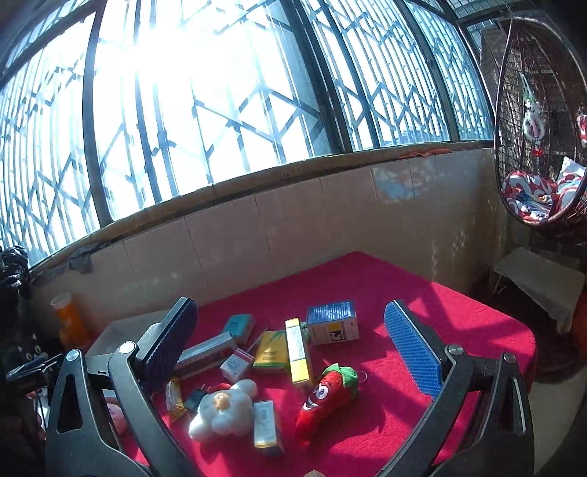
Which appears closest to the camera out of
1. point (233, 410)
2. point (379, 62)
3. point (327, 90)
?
point (233, 410)

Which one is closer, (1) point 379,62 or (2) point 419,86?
(1) point 379,62

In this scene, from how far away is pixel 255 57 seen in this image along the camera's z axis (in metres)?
0.70

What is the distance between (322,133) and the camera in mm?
741

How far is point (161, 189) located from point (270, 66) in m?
0.66

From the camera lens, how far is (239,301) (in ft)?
1.89

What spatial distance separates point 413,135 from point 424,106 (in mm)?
266

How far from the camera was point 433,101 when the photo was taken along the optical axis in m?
1.01

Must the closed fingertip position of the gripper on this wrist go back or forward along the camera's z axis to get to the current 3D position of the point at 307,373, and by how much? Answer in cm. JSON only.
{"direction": "forward", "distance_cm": 10.9}

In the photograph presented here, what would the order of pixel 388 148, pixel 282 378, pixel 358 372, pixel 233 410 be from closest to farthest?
pixel 233 410 → pixel 358 372 → pixel 282 378 → pixel 388 148

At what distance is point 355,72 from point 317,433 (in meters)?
1.16

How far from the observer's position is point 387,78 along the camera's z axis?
905mm

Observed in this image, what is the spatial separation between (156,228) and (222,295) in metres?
0.26

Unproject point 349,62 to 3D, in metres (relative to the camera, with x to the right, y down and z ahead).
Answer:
(0.267, -0.799, 0.761)

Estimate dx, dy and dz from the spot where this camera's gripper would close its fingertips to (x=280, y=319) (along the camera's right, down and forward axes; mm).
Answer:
(-22, 130, 326)

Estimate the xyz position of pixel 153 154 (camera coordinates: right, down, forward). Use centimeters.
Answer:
(-45.8, -28.5, 61.6)

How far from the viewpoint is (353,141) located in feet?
2.64

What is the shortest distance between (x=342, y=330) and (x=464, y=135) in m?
1.55

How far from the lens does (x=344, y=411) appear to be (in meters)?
0.22

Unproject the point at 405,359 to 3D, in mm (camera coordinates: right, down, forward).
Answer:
(51, 52, 80)

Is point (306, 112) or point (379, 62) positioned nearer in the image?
point (306, 112)

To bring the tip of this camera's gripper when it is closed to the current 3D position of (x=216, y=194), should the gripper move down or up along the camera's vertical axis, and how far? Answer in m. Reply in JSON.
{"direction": "up", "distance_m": 0.164}

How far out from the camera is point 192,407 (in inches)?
9.42

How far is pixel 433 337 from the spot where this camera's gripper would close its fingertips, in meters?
0.08

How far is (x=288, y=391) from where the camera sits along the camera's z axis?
0.27 meters

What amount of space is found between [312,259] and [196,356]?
43.6 centimetres

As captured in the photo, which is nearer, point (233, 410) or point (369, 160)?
point (233, 410)
